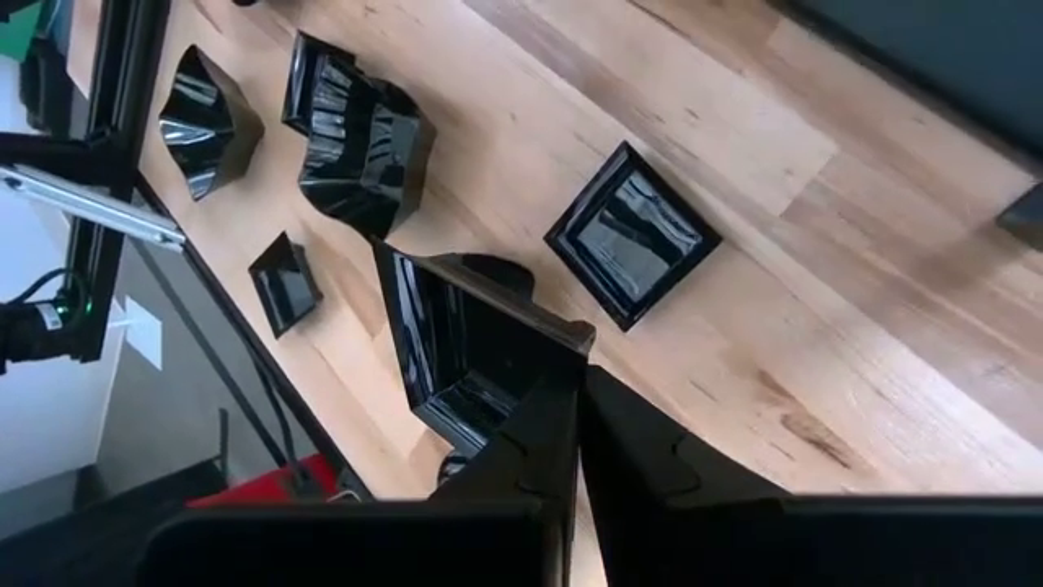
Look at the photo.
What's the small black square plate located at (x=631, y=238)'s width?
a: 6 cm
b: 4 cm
a
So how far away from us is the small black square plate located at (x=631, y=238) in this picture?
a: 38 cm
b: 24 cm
b
